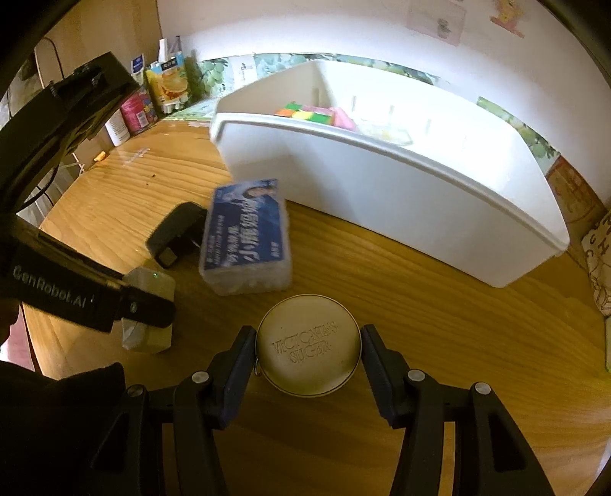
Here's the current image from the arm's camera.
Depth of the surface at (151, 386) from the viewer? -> 5 inches
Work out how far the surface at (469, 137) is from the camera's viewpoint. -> 9 inches
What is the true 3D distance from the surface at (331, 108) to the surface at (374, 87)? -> 3 inches
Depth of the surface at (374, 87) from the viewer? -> 10 inches
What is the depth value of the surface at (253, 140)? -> 6 inches
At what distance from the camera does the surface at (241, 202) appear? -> 6 inches
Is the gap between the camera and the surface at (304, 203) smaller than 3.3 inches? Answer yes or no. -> No
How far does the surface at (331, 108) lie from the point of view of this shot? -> 11 inches
